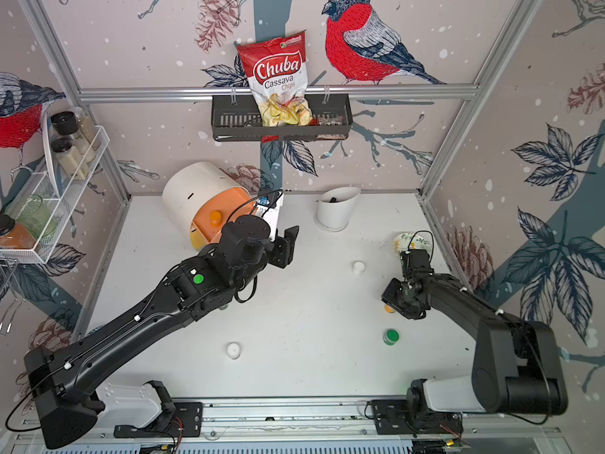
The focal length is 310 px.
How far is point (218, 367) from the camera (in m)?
0.833
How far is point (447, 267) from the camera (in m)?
1.028
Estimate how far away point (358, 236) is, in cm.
110.4
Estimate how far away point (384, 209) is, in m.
1.169
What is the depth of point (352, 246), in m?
1.074
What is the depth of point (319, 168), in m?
1.212
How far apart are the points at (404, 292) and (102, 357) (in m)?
0.660
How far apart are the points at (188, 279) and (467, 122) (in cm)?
102.7
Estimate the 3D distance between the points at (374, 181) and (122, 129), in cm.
94.6
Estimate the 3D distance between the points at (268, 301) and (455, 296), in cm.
49.8
